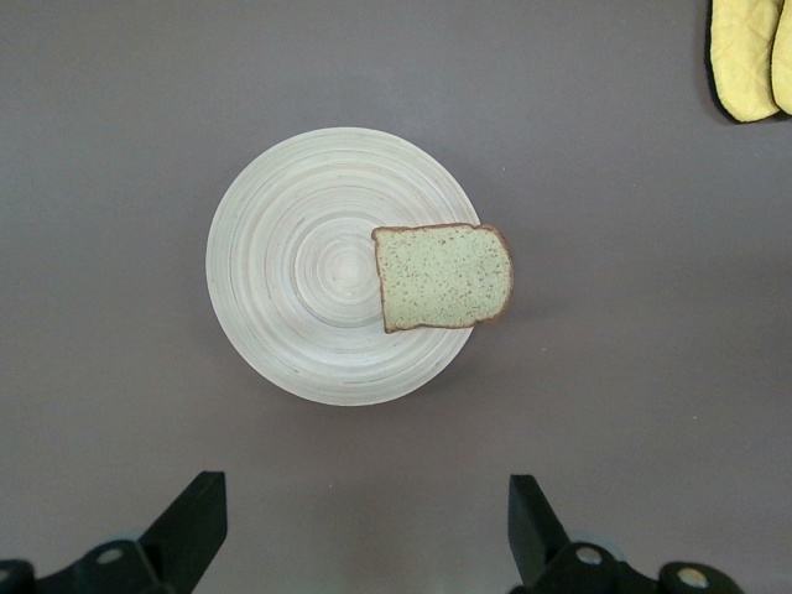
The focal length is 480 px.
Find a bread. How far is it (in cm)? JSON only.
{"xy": [447, 275], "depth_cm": 49.8}
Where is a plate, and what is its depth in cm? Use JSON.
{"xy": [292, 279], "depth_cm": 53.9}
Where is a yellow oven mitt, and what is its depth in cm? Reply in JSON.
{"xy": [744, 25], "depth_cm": 47.8}
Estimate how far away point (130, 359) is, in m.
0.567
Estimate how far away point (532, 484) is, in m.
0.137
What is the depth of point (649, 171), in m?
0.523
